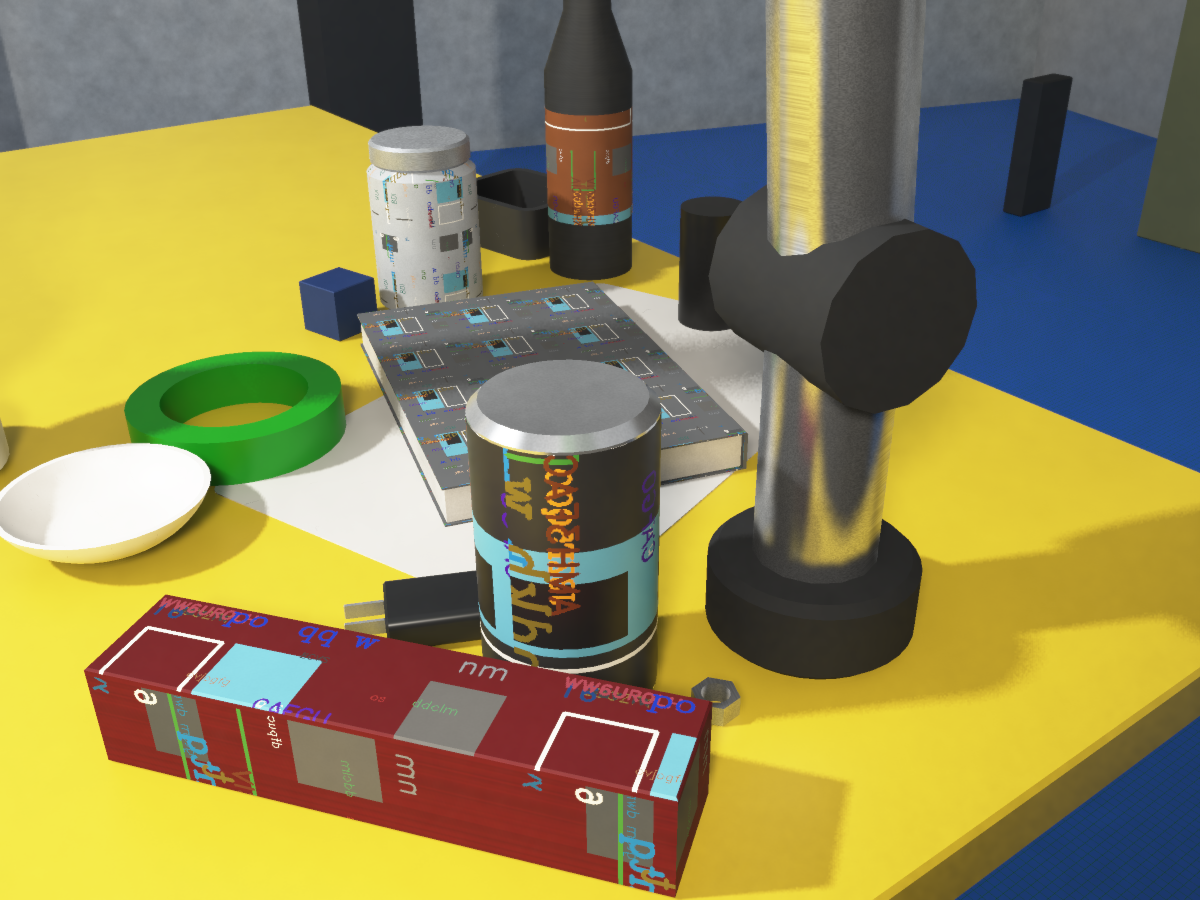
Question: Figure out whether the block at x=337, y=302 or the nut at x=721, y=695 is nearer the camera.
Answer: The nut

Question: How far away from the viewer does point x=128, y=563 sit in centimetres?
Answer: Roughly 53.1 centimetres

Question: Check whether the distance from the camera to point x=573, y=393 is below 20 centimetres. (Y/N)
Answer: N

Question: Estimate how far from the lens the can at x=567, y=518 is. Measure in centimetres.
Answer: Roughly 38.3 centimetres

Question: What's the depth of point x=128, y=479 in this frame in centimetres?
Answer: Roughly 57.8 centimetres

Question: Along the viewing direction, how far away is point x=198, y=718 in centimetres?
Answer: Roughly 39.4 centimetres

Question: At what distance from the camera does point x=653, y=731 appear in centimetres?
Answer: Roughly 37.1 centimetres

